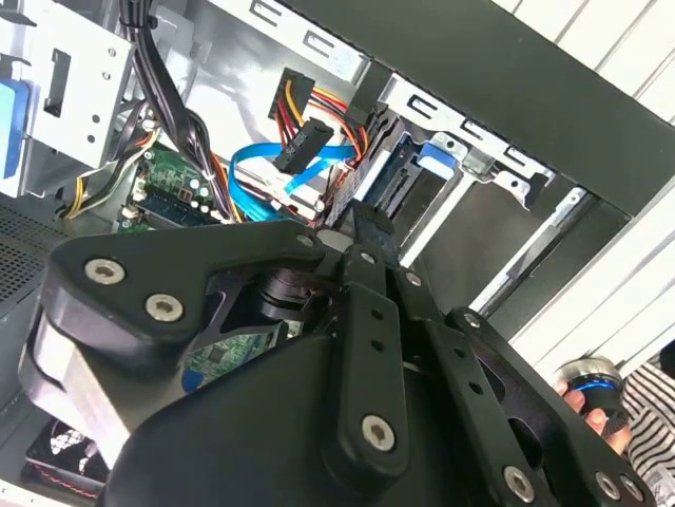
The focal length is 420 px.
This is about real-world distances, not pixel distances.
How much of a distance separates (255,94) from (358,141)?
5.07 inches

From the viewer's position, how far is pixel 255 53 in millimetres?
315

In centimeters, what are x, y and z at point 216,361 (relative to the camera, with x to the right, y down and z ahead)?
(-12.9, 12.0, 45.1)

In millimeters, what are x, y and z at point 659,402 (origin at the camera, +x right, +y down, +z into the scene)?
(503, 237, 641)

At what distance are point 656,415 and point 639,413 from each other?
0.074 feet

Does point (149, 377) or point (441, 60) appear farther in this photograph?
point (441, 60)

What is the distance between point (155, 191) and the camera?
0.35m

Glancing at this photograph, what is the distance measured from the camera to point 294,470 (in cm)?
6.2

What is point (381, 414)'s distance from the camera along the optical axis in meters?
0.07

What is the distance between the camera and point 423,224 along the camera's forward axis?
21.0cm

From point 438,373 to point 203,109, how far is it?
0.31 m

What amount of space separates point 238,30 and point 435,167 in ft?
0.69

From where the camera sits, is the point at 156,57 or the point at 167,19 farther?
the point at 167,19

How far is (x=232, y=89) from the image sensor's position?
1.081 ft

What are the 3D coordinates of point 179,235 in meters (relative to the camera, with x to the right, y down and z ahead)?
(-0.035, -0.003, 0.094)

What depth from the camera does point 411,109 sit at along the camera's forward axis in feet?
0.55

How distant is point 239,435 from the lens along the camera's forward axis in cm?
6.3

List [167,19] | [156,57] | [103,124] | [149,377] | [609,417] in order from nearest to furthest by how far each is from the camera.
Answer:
[149,377] → [103,124] → [156,57] → [167,19] → [609,417]

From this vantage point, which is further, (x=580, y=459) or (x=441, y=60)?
(x=441, y=60)

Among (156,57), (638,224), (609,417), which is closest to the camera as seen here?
(156,57)

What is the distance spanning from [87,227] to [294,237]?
1.068 feet

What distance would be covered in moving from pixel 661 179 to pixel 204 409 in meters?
0.19

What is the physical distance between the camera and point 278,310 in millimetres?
112
